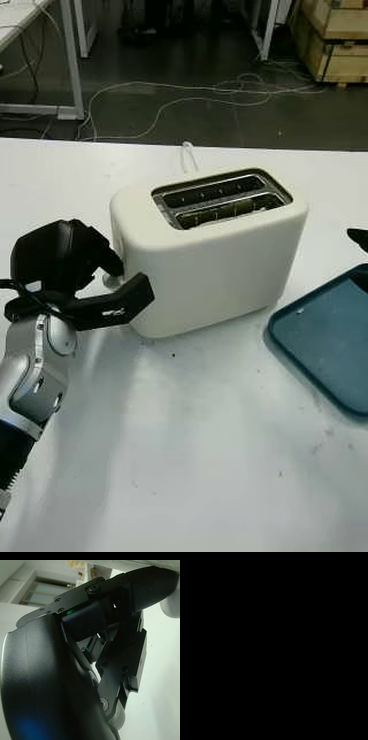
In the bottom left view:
Query: Is the spot at (173,684) nearer to the camera than the spot at (155,719), or the other way round?
Result: spot at (173,684)
Query: Estimate the real-world distance between the spot at (173,684) and the spot at (175,680). [millimeters] A rough figure will do. Number only.
Result: 6
Query: Determine whether the spot at (175,680) is positioned at a distance of less than 300 mm from the camera.
Result: Yes.
